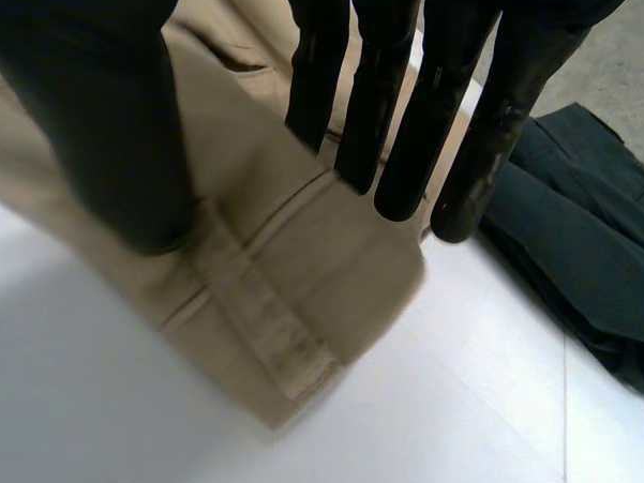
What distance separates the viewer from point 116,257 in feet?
0.382

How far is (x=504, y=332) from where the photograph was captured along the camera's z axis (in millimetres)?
206

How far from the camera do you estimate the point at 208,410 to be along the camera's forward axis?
0.107m

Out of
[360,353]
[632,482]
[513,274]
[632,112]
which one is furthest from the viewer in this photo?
[632,112]

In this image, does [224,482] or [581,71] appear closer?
[224,482]

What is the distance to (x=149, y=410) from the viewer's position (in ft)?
0.325

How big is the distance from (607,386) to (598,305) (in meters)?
0.049

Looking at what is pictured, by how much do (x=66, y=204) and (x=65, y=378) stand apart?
0.164 feet

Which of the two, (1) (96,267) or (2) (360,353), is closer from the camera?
(1) (96,267)

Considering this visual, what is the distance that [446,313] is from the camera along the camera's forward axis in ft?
0.624

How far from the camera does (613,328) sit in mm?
211

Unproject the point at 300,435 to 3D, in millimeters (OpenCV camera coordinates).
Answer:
(-6, 54, 116)

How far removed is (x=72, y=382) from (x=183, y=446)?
0.096 feet

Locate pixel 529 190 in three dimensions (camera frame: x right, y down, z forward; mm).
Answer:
(109, -27, 221)

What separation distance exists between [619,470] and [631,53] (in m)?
0.534

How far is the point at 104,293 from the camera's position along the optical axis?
0.363 ft

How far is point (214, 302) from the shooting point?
0.120m

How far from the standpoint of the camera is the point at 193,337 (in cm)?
11.5

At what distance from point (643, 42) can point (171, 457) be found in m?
0.661

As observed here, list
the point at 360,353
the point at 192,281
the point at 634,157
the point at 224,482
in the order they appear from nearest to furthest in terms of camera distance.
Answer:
the point at 224,482
the point at 192,281
the point at 360,353
the point at 634,157

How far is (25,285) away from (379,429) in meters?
0.107

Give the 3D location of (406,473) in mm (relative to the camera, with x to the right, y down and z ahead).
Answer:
(26, 71, 128)

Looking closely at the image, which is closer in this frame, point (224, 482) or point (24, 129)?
point (224, 482)
